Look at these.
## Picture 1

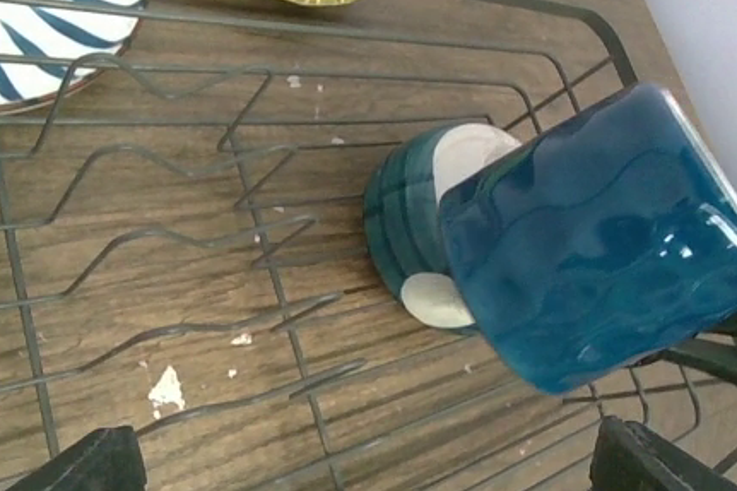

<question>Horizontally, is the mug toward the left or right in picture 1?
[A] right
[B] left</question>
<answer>A</answer>
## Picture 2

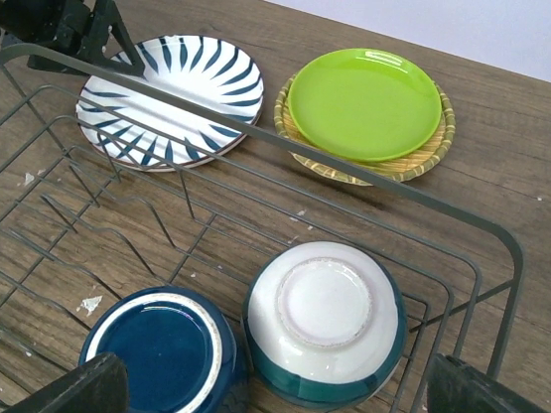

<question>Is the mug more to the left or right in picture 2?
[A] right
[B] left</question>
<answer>B</answer>
